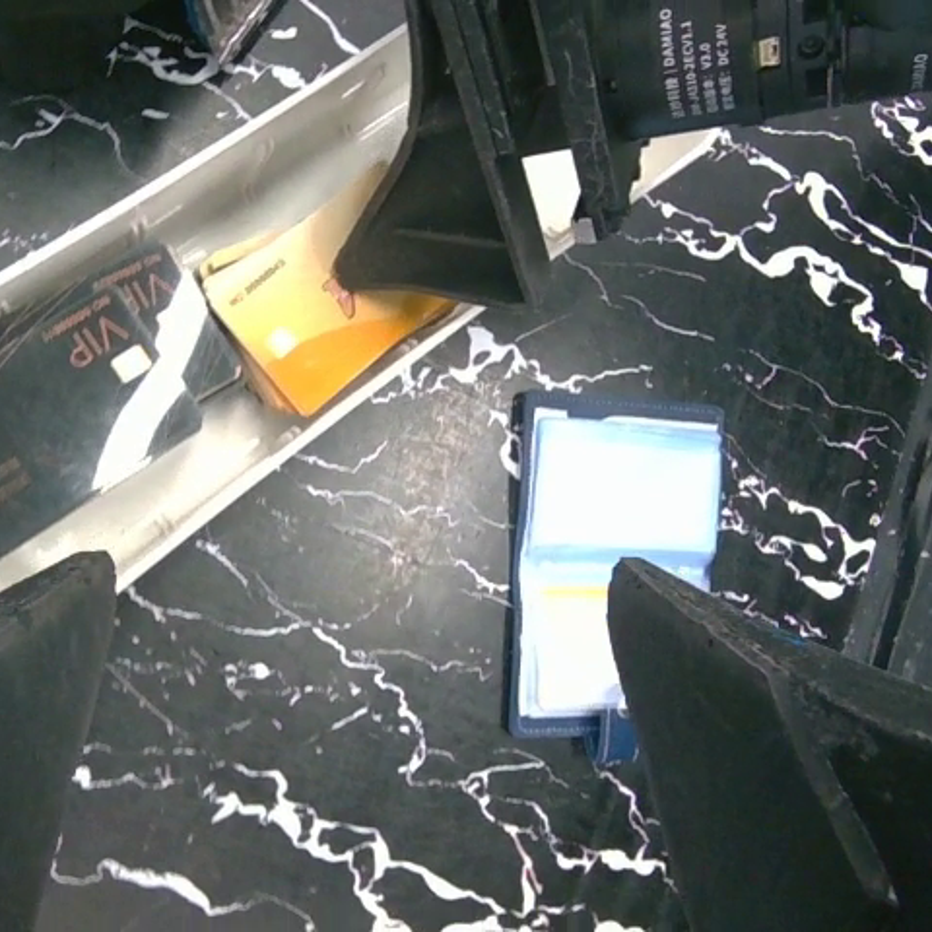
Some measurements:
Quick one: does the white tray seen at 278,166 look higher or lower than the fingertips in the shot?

Higher.

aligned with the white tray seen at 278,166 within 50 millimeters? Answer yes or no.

No.

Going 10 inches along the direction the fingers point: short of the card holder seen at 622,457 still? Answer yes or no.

No.

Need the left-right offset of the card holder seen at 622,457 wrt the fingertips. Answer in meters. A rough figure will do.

0.12 to the right

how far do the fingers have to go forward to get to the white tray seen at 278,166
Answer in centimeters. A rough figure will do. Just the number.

23

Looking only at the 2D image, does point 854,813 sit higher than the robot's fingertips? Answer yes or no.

No.

